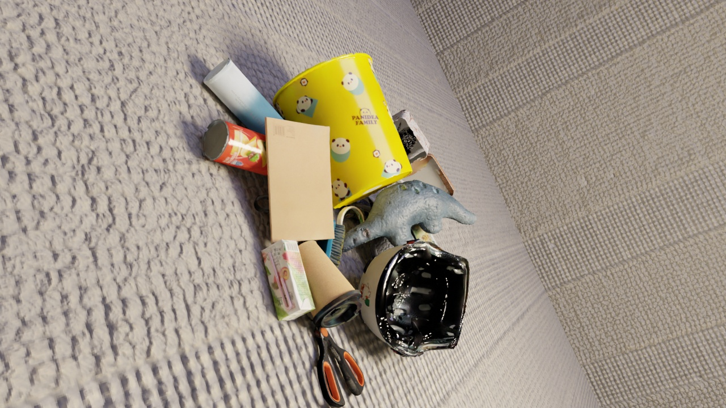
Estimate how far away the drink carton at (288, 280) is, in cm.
84.4
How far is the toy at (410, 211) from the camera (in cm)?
114.3
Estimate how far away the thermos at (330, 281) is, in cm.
88.3
